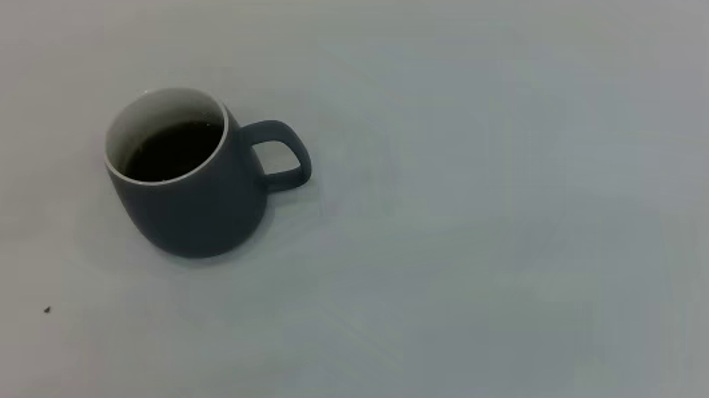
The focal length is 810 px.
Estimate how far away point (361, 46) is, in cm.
62.2
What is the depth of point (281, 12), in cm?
64.5
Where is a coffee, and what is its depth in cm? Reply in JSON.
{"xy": [176, 150], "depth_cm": 57.5}
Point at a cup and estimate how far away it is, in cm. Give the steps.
Position in the image: (199, 213)
Endpoints: (138, 99), (257, 224)
Apparent span = √((257 - 138)² + (224 - 99)²) = 173 px
Real span ≈ 11.8 cm
Depth = focal length · real span / apparent span = 810 · 11.8 / 173 = 55.2 cm
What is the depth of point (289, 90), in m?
0.608
